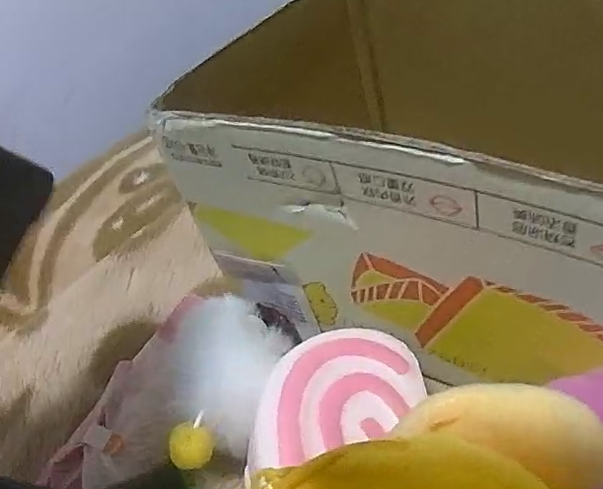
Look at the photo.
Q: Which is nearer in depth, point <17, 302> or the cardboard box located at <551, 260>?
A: The cardboard box located at <551, 260>
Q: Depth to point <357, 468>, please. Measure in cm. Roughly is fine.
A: 9 centimetres
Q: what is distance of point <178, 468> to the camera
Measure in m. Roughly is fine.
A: 0.18 metres
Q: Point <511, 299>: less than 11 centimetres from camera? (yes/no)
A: No
